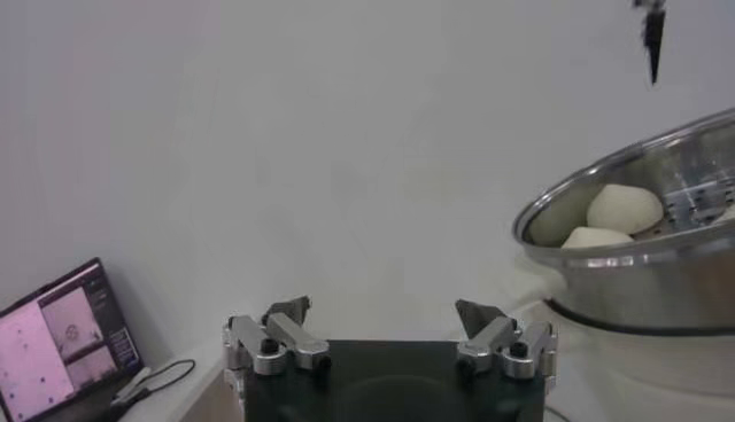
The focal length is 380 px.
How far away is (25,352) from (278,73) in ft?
2.605

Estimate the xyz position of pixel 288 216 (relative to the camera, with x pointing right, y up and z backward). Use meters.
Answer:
(-0.152, -0.006, -0.712)

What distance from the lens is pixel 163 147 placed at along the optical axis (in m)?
0.727

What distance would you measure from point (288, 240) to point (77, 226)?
0.457m

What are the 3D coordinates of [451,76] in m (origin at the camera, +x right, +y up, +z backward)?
(0.139, 0.229, -0.633)

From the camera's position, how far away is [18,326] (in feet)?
2.609

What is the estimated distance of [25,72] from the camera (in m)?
0.742

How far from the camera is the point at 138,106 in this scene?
0.721 metres

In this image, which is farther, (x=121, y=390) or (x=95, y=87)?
(x=95, y=87)

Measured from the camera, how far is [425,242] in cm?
68.5

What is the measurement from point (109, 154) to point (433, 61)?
0.649 meters

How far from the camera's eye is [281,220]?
715mm

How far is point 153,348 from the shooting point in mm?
790

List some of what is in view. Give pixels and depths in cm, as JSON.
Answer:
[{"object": "laptop screen", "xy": [63, 338], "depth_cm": 77.3}]

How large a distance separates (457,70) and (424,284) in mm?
380

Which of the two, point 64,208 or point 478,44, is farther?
point 64,208

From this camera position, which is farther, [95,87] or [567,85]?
[95,87]

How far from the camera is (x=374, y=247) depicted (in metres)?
0.698
